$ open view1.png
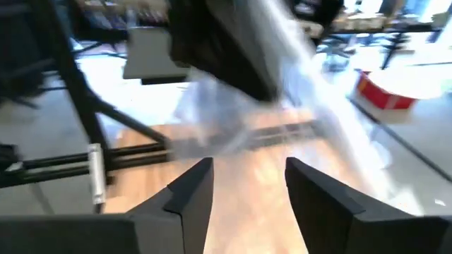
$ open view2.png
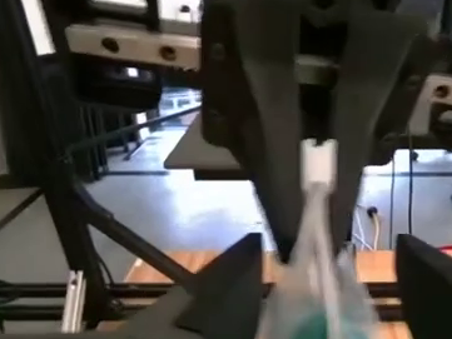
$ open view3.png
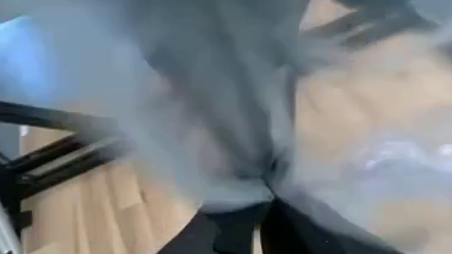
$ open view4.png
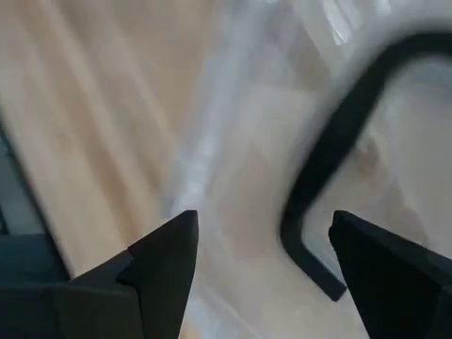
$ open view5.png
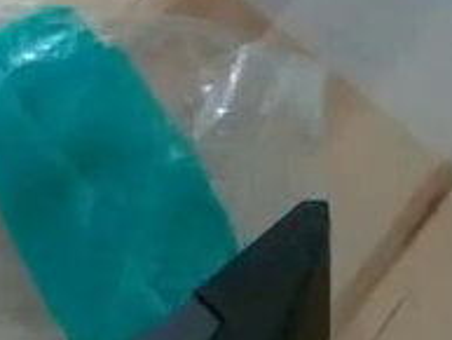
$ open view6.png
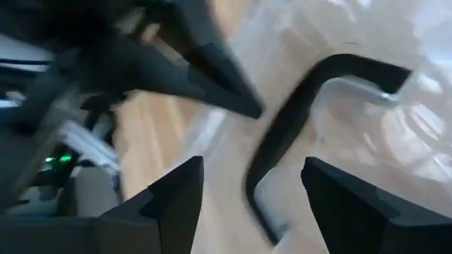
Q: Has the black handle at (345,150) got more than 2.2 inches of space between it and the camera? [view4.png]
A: yes
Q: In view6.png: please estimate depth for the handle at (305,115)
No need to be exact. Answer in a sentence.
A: The range from the camera to the handle at (305,115) is 5 inches.
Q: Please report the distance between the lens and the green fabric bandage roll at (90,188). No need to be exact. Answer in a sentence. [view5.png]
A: The image puts the green fabric bandage roll at (90,188) at a depth of 9 inches.
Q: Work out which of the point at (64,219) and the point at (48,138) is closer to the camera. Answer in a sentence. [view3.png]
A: Measured from the camera, the closer of the point at (64,219) and the point at (48,138) is the point at (64,219).
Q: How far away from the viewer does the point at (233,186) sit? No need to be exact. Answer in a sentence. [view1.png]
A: Measured from the camera, the point at (233,186) is 25 inches away.
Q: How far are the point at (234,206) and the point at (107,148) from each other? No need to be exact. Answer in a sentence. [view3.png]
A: The direct distance between the point at (234,206) and the point at (107,148) works out to 23 inches.
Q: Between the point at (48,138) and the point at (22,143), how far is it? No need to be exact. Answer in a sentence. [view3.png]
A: The distance separating the point at (22,143) and the point at (48,138) is roughly 2 inches.
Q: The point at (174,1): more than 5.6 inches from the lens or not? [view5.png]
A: yes
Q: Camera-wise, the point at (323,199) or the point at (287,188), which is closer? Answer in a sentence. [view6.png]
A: Weighing the point at (323,199) against the point at (287,188) for camera distance, the nearer is the point at (323,199).
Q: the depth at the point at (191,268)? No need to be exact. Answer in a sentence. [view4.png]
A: The point at (191,268) has a depth from the camera of 4 inches.
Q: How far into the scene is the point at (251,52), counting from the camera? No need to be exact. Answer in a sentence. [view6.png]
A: In camera coordinates, the point at (251,52) has a depth of 6 inches.
